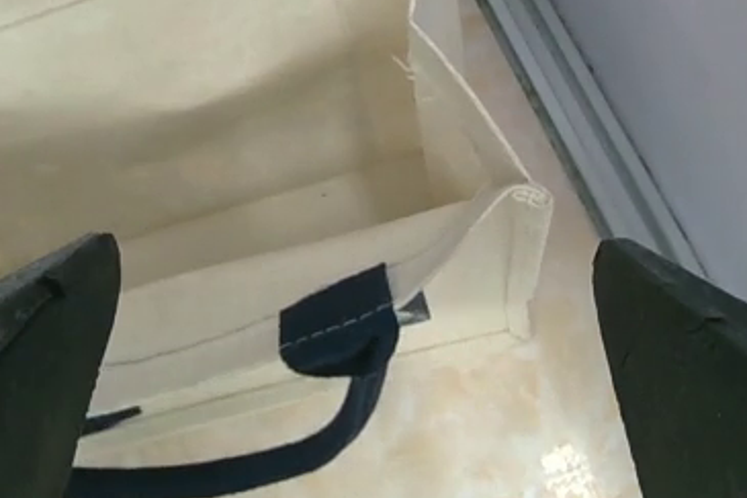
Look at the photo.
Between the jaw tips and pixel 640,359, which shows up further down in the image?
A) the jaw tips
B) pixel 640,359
B
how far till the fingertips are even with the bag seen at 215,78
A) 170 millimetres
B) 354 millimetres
A
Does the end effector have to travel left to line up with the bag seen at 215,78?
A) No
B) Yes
B
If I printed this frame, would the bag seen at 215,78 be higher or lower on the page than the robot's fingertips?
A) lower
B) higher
B
